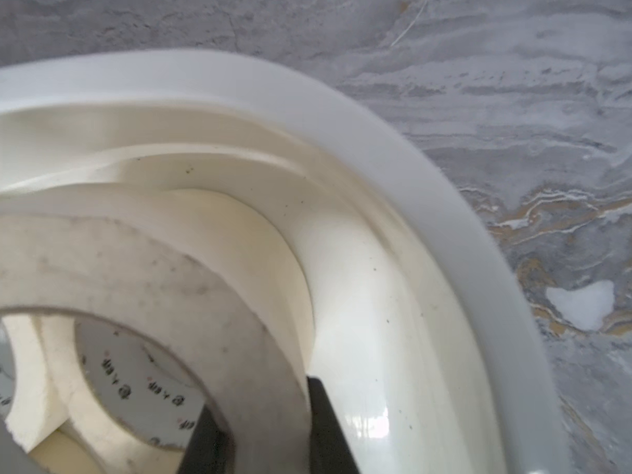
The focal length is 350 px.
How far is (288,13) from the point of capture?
144 mm

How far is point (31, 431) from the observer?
15.7cm

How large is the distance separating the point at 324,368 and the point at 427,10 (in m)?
0.146

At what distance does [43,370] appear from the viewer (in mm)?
149

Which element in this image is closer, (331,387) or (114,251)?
(114,251)

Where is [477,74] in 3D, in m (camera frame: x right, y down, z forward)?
(0.061, -0.059, 0.140)

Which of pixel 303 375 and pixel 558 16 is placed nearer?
pixel 303 375

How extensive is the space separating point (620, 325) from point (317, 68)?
0.147m

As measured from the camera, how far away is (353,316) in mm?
159

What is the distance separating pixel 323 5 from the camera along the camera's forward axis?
142mm

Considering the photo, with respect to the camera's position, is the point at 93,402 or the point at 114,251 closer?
the point at 114,251

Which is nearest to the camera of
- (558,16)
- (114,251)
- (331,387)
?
(114,251)

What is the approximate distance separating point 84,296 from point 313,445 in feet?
0.175

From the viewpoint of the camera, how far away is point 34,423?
0.512 feet

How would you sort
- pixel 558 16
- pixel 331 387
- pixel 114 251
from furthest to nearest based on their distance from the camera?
pixel 331 387 > pixel 558 16 > pixel 114 251

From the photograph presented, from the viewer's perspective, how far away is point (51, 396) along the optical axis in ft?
0.511

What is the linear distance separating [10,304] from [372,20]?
148 mm

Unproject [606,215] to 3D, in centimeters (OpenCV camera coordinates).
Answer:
(10.4, -0.9, 14.3)

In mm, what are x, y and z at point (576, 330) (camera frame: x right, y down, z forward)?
(97, 32, 151)

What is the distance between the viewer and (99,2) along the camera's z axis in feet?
0.501

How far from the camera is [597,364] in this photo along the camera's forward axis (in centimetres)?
15.2

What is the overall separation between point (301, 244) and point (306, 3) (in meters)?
0.097

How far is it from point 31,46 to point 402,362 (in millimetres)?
236
